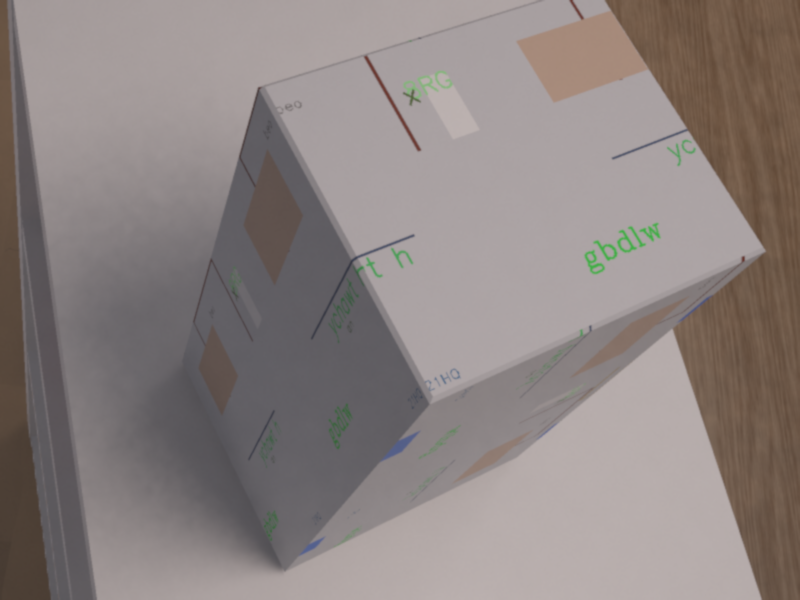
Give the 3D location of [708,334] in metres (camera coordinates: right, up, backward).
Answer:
(0.526, -0.059, -2.066)

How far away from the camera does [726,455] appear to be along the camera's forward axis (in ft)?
6.496

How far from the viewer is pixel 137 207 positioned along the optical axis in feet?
1.136

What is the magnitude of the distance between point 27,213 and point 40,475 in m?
0.304

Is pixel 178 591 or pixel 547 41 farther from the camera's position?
pixel 178 591

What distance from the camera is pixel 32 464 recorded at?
0.767m

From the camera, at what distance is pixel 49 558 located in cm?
73.1

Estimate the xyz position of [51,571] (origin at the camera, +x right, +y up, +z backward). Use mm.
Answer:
(-210, -163, -729)

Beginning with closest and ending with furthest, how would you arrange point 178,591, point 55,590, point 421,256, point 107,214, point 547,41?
point 421,256, point 547,41, point 178,591, point 107,214, point 55,590

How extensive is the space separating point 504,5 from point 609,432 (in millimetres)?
152

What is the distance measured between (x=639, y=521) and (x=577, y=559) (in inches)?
0.91

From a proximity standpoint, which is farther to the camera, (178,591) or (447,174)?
(178,591)

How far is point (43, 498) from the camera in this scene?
0.744 m

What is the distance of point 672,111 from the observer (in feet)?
0.761

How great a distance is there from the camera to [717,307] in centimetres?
209.3

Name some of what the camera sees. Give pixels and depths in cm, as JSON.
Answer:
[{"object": "box", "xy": [445, 262], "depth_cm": 20.6}]

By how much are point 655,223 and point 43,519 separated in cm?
60.1

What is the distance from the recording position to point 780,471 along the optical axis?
199.4 cm
